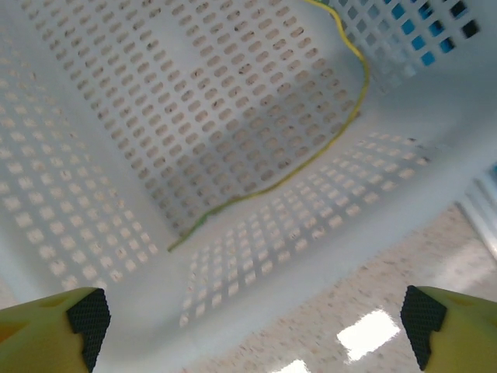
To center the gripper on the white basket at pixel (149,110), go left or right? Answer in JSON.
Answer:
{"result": "left"}
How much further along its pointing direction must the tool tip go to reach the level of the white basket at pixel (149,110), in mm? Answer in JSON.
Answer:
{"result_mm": 170}
